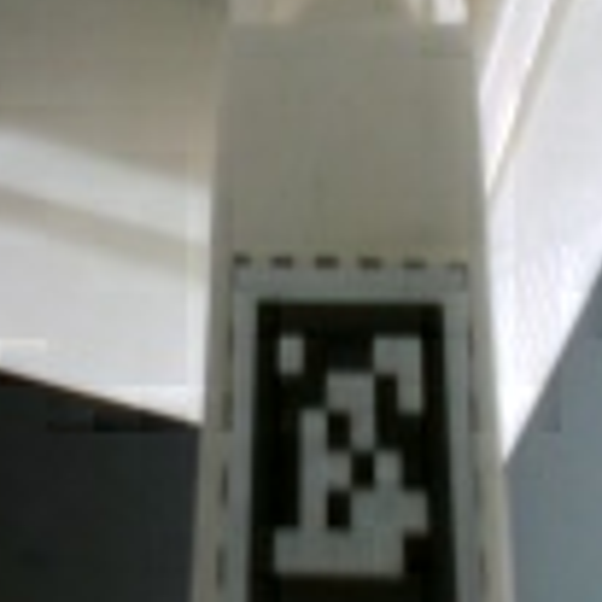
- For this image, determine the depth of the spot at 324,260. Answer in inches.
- 4 inches
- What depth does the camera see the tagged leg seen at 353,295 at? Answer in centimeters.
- 10 centimeters
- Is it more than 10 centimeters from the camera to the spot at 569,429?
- yes
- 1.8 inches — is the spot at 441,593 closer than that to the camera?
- no
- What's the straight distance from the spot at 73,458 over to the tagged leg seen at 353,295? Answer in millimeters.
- 126 millimeters
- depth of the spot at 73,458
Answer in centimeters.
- 21 centimeters
